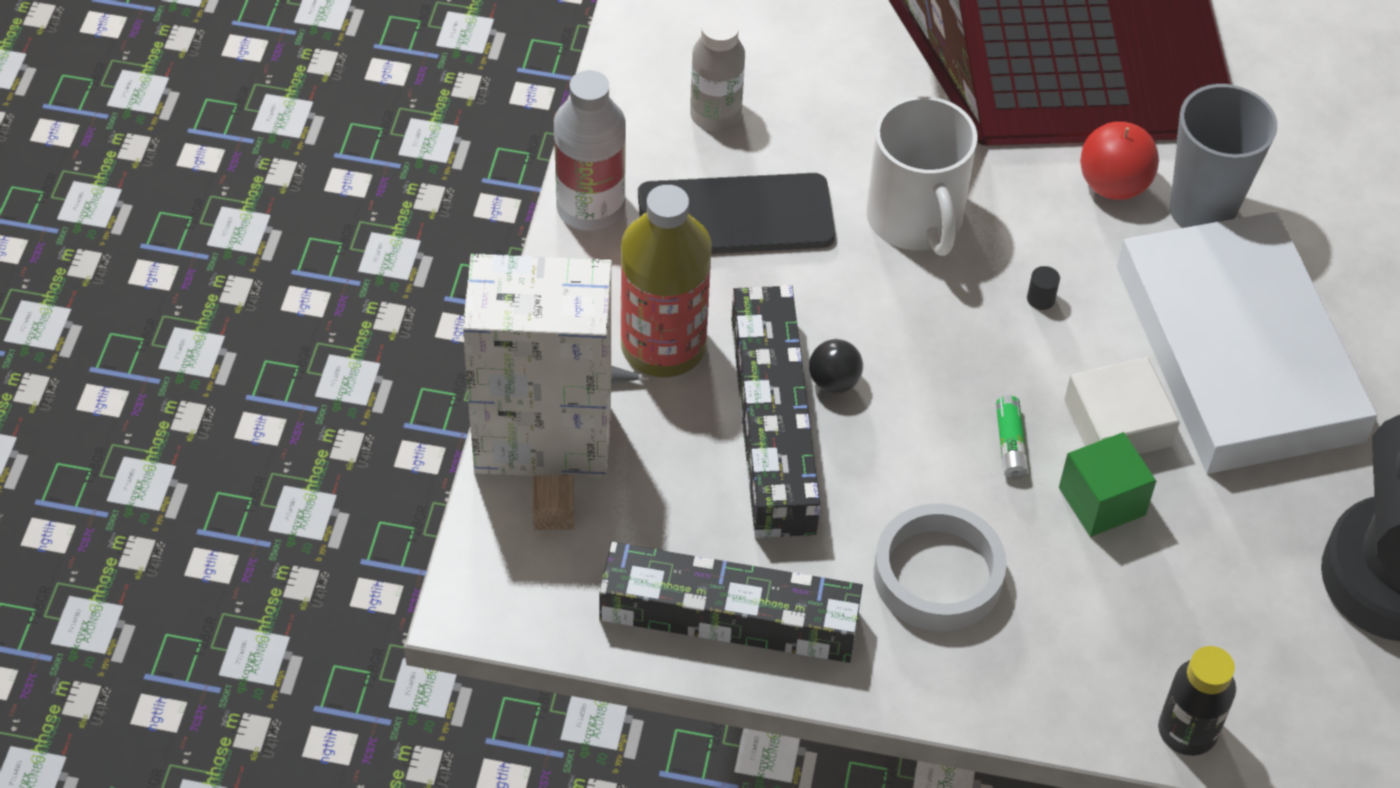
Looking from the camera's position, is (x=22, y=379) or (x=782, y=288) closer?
(x=782, y=288)

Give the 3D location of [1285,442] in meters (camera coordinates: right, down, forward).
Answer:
(0.438, 0.036, 1.945)

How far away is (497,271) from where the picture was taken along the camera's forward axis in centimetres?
181.9

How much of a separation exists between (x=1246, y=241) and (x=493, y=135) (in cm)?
143.2

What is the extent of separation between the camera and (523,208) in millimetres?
3212

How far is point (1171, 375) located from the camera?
199.0 centimetres

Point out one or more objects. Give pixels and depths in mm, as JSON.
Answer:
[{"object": "cap", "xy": [1043, 287], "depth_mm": 2019}, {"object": "bottle", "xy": [665, 286], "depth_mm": 1900}]

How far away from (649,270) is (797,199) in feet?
0.772

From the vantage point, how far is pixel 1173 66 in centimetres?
218.0

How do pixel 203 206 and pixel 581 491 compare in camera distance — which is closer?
pixel 581 491

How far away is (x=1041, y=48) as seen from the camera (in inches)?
86.05

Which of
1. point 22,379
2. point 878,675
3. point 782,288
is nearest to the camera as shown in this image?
point 878,675

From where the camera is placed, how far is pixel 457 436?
301.1cm

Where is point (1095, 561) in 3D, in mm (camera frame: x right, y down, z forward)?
(290, 123, 1908)

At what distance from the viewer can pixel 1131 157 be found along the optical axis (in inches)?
81.29

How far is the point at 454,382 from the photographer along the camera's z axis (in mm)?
3056

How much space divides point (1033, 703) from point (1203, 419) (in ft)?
0.868

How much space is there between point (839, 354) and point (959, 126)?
0.222 metres
